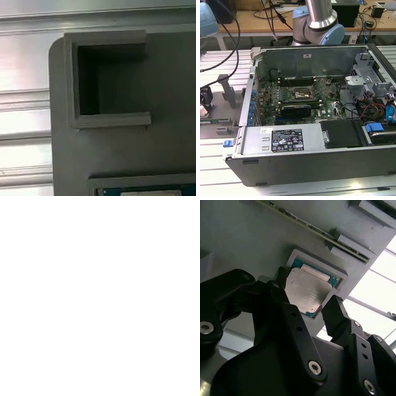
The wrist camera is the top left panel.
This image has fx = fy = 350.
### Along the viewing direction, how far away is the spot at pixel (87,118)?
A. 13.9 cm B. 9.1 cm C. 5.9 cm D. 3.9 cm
A.

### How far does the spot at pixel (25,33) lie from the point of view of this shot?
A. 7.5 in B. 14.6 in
A.

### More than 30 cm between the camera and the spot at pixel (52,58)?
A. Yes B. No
B.

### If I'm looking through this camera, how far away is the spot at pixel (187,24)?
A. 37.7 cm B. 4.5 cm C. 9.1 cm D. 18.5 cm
D.

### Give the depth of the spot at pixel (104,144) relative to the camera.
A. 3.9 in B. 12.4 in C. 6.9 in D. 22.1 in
C.

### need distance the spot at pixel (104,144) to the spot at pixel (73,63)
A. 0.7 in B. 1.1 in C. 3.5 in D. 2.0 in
D.

